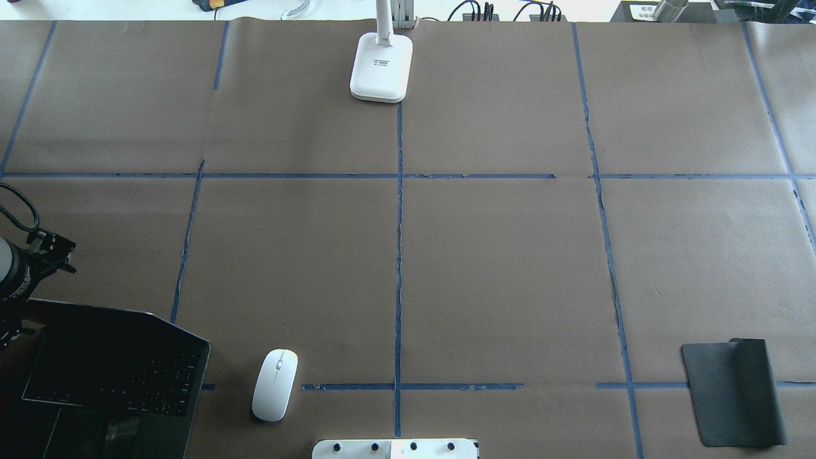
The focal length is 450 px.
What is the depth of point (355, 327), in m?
0.792
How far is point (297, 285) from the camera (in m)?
0.819
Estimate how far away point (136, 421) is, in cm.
72.1
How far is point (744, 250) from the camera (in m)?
0.851
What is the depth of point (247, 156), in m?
0.908
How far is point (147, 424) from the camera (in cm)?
71.7
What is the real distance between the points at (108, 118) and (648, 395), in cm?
117.6
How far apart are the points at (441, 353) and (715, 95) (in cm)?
82.3
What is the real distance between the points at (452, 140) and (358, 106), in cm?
21.5
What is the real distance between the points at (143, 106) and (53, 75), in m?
0.232
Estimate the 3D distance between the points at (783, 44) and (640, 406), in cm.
90.3
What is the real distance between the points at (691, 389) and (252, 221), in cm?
84.2
